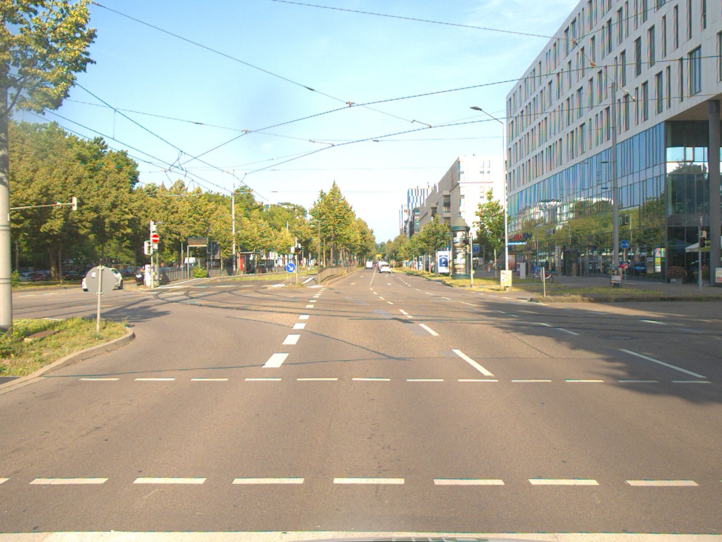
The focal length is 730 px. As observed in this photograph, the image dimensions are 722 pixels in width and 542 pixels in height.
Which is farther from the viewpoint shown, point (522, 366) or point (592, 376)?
point (522, 366)

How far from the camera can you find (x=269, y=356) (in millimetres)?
11794

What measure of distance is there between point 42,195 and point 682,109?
48.5m

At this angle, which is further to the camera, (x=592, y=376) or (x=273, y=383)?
(x=592, y=376)

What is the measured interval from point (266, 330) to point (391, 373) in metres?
6.76

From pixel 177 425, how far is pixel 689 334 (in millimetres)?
11493

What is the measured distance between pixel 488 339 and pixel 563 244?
2621 inches

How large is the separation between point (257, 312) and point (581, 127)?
56.2 metres

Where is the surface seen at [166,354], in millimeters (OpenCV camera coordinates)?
(-3164, 1302, 12041)

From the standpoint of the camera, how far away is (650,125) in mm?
51962

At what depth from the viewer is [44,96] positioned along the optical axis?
35.8 ft

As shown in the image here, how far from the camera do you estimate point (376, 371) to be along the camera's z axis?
33.3ft

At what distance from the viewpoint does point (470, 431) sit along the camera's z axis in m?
6.63

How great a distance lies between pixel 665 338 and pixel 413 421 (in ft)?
29.2

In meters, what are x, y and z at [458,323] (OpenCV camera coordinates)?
(2.37, 1.21, 17.64)

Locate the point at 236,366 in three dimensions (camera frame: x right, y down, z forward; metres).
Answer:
(-1.82, 1.34, 10.79)

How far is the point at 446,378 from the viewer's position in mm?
9622

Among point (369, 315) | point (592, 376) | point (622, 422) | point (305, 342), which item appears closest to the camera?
point (622, 422)

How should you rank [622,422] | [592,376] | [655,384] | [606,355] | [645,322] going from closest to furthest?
[622,422] → [655,384] → [592,376] → [606,355] → [645,322]

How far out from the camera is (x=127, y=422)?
7046mm

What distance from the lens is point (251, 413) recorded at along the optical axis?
24.7 feet

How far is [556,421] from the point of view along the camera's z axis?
7.12 meters

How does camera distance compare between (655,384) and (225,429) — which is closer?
(225,429)
